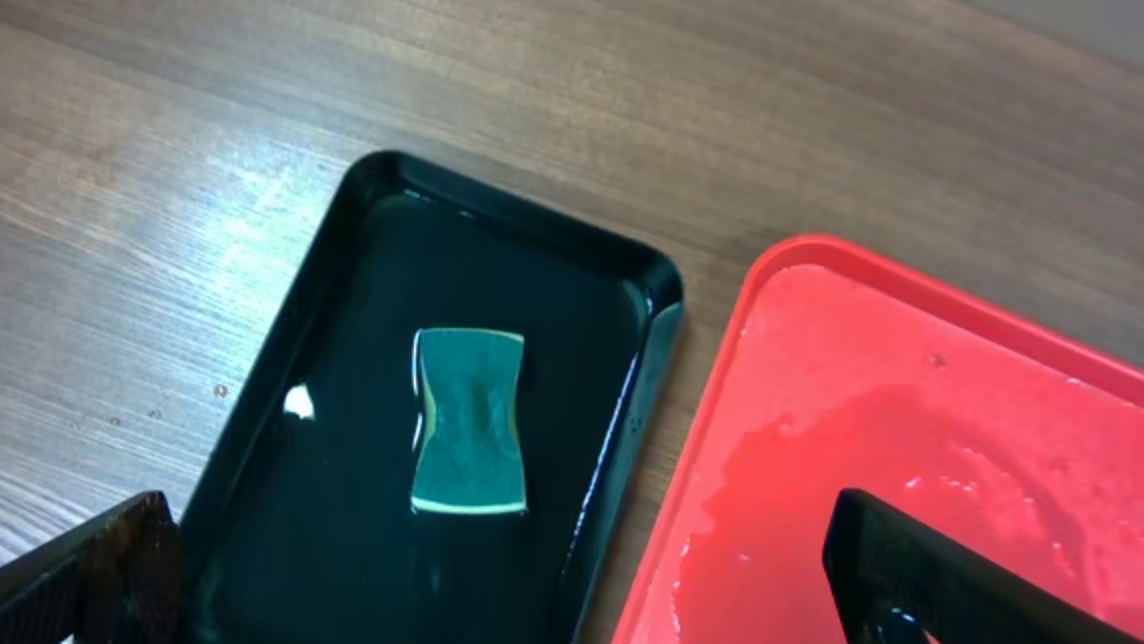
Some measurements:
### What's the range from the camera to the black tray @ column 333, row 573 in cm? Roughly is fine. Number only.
33

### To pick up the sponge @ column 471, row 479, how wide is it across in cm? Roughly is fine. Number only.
4

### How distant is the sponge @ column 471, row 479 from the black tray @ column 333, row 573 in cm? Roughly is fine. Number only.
9

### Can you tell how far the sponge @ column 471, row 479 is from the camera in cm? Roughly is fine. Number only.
32

